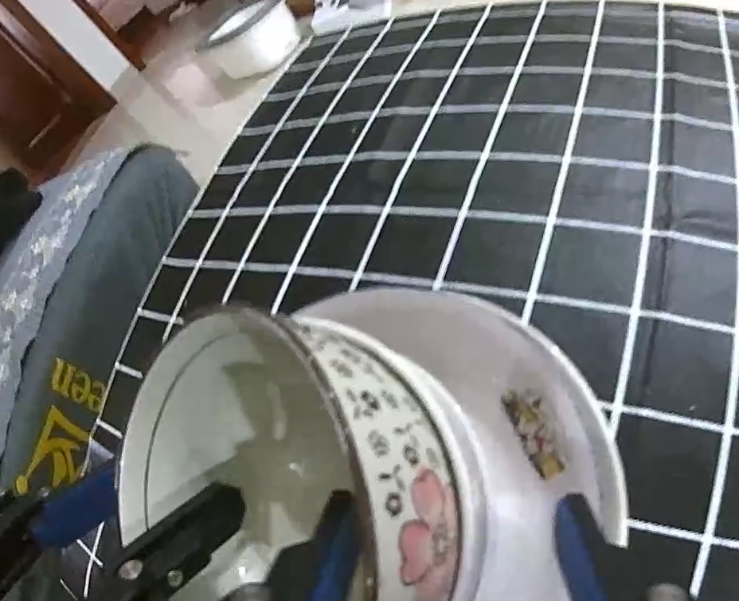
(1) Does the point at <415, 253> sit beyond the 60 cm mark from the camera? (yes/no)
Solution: no
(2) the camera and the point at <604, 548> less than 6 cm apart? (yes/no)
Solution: no
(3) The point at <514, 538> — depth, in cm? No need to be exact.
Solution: About 15 cm from the camera.
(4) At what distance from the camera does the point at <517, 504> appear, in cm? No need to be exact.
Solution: Roughly 15 cm.
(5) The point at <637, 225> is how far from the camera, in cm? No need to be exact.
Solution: Around 22 cm.
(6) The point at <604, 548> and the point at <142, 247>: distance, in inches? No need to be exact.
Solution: About 25 in apart.
